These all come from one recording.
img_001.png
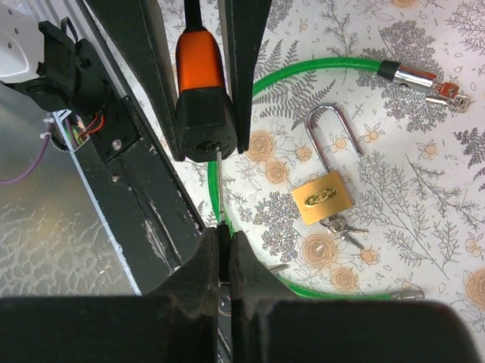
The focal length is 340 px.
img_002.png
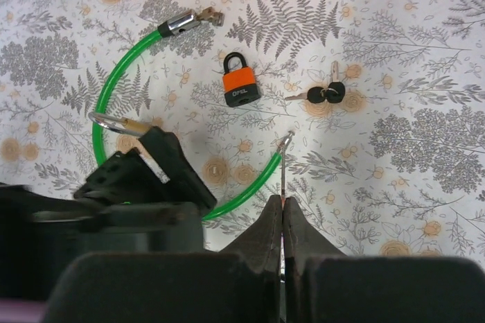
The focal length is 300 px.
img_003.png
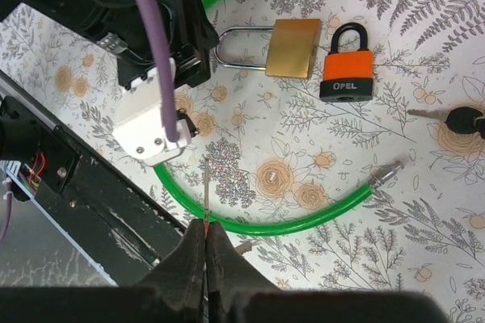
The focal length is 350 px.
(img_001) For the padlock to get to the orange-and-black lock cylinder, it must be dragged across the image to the left.
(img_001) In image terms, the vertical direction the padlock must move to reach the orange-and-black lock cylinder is up.
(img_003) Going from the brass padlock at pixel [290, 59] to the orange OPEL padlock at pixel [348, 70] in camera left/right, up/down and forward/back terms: 4.5 cm to the right, 2.0 cm down and 2.9 cm back.
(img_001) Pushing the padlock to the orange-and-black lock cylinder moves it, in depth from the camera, closer
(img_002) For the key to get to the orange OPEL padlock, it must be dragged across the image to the left.
